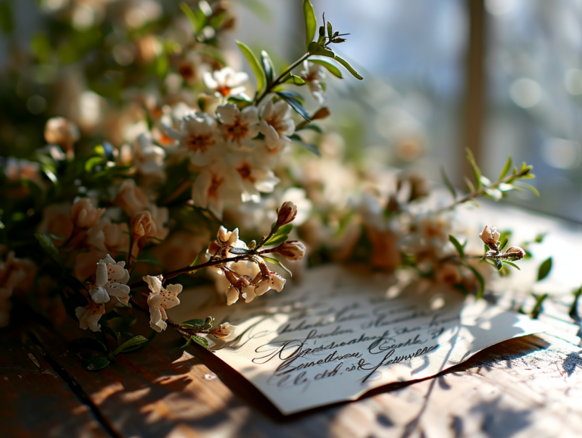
**I'd like to know the distance between the stem near 195,267 and the paper note near 355,335. Roughly is fine.**
Looks like 7 centimetres.

**Distance of the paper note from the lens? Roughly is fine.**
It's 28 centimetres away.

**Please tell me the depth of the green leaf near 254,65 as seen from the camera. Roughly is fine.**
28 centimetres.

**longest dimension the cream-colored flower near 161,301
Roughly is fine.**
About 2 centimetres, I think.

